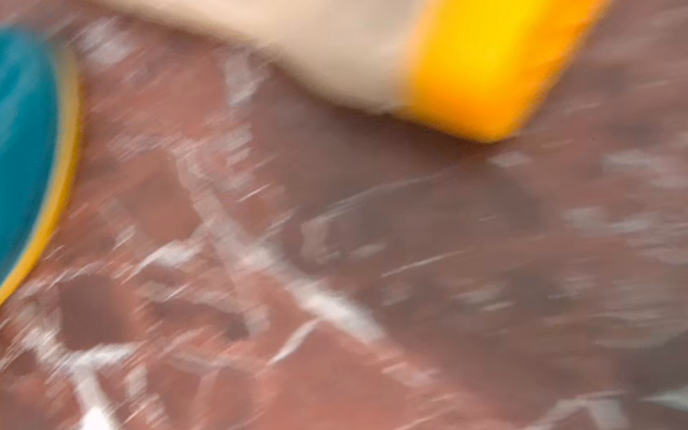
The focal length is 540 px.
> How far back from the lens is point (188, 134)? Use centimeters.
roughly 24.0 cm
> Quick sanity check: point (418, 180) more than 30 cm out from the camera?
no
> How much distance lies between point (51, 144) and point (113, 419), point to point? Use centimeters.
roughly 11.8 cm
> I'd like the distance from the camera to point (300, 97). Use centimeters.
roughly 23.6 cm
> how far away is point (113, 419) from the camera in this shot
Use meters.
roughly 0.217 m
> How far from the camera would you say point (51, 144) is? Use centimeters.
roughly 22.5 cm
